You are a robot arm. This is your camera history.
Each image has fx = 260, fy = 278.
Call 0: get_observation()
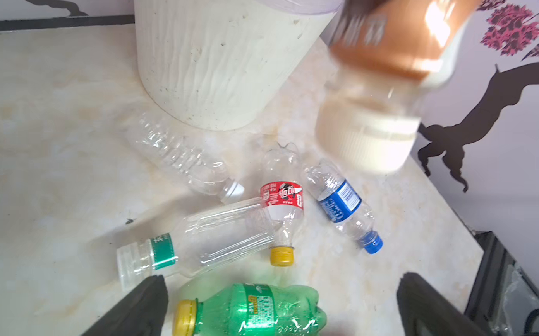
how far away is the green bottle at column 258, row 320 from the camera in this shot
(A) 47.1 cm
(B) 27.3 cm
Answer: B
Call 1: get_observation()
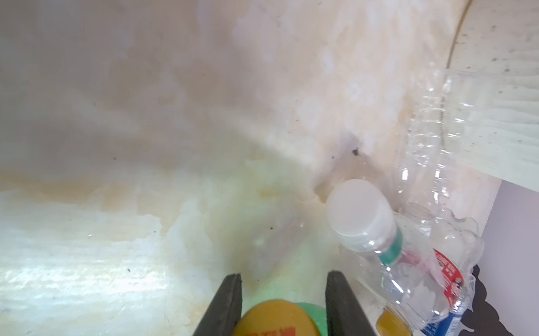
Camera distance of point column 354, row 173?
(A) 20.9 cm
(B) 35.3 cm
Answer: A
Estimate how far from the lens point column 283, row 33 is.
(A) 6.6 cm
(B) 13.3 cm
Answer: B
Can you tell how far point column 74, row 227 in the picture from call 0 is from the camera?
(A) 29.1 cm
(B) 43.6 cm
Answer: A
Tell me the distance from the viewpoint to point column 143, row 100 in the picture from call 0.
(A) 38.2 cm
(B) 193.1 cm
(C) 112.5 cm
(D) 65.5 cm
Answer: A
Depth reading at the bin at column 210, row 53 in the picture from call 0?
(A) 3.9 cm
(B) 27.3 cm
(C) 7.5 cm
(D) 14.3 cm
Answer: B
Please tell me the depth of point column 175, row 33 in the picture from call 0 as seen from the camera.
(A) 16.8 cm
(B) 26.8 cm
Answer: B
